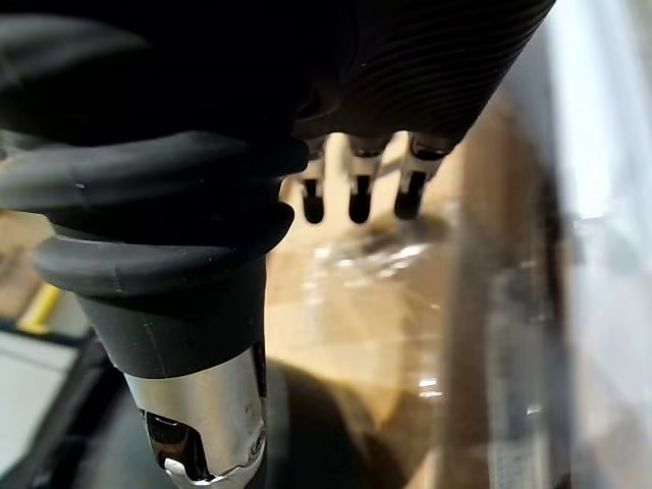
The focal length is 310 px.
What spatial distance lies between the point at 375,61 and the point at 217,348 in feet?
0.223

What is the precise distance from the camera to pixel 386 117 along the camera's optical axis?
8.6 cm

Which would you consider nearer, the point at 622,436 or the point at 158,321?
the point at 158,321

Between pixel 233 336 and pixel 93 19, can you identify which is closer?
pixel 93 19

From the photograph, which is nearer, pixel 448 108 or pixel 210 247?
pixel 210 247

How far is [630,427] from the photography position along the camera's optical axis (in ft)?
0.257

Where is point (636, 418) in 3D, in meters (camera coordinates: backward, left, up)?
(-0.078, -0.082, -0.041)

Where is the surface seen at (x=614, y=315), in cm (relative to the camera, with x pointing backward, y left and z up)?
(-9.1, -8.8, -1.7)

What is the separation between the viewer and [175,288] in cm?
5.0

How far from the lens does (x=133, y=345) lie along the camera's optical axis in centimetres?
5.6

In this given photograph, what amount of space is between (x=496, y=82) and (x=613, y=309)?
0.076 meters

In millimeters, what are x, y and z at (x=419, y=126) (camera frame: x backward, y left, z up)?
(-89, -29, 38)

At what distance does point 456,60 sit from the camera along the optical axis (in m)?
0.064

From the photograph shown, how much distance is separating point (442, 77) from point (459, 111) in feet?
0.053

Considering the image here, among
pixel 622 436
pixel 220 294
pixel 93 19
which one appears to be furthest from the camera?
pixel 622 436

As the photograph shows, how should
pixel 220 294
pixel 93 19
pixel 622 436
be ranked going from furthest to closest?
pixel 622 436 > pixel 220 294 > pixel 93 19

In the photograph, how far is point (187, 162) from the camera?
4.5 cm

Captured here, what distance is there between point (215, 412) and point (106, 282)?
3.7 centimetres

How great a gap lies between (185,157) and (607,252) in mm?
126

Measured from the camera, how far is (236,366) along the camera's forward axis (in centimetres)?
6.6

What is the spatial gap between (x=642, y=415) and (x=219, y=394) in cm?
10.5

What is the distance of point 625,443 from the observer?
0.256ft

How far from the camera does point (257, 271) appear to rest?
0.063 metres
